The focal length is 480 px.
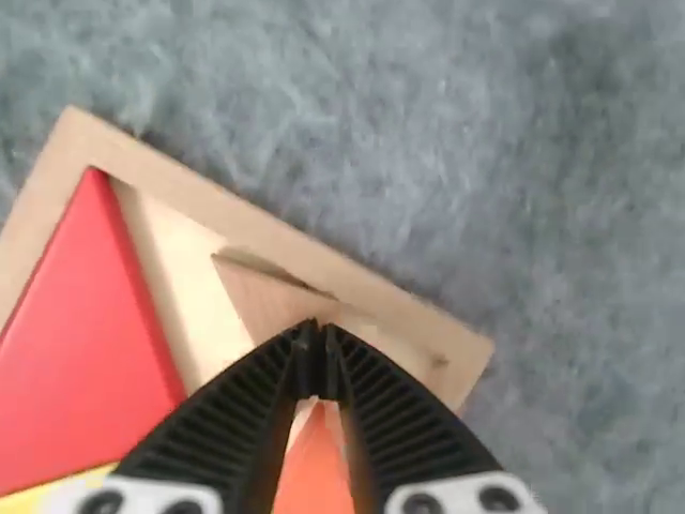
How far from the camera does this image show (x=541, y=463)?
15.2cm

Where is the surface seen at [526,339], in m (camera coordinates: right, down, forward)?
(0.055, 0.026, 0.143)

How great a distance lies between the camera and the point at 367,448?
85 mm

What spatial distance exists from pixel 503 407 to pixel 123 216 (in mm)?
120

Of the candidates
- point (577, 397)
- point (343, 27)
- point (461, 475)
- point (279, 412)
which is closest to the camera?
point (461, 475)

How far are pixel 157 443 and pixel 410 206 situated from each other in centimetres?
8.3

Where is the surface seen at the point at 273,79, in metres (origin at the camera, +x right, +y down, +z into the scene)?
(-0.016, -0.043, 0.121)

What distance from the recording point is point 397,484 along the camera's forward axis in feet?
0.257

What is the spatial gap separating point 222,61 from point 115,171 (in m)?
0.037

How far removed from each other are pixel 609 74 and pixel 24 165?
0.152m

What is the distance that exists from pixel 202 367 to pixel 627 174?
0.425 ft

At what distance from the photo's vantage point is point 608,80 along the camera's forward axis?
13.2 cm

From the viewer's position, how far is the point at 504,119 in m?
0.131

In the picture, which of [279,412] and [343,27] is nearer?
[279,412]

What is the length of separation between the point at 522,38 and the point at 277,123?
0.222ft

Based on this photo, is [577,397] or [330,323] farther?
[577,397]

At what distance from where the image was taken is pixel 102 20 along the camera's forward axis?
0.113 metres

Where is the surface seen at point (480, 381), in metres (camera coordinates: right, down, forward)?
(0.042, 0.039, 0.144)

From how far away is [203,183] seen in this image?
0.116m

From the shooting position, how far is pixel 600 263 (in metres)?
0.142

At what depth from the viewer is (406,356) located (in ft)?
0.452

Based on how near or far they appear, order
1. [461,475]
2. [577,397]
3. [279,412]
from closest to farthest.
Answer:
[461,475]
[279,412]
[577,397]

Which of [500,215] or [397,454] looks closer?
[397,454]
